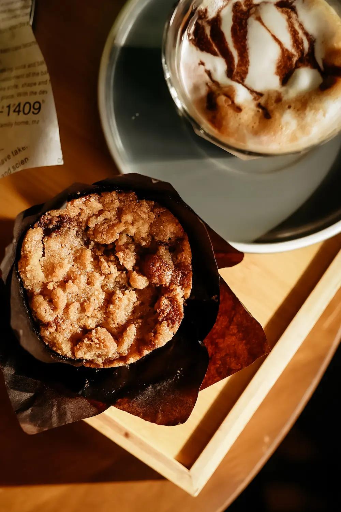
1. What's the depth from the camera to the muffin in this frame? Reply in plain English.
That's 28.3 centimeters.
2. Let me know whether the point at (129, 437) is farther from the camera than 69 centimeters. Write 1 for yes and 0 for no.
0
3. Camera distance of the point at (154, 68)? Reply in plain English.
The camera is 31.6 centimeters from the point at (154, 68).
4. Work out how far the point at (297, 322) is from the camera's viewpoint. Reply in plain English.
It's roughly 32.1 centimeters from the lens.
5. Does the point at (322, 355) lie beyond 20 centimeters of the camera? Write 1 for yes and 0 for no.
1
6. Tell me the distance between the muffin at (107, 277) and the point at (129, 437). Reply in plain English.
They're about 7.4 centimeters apart.
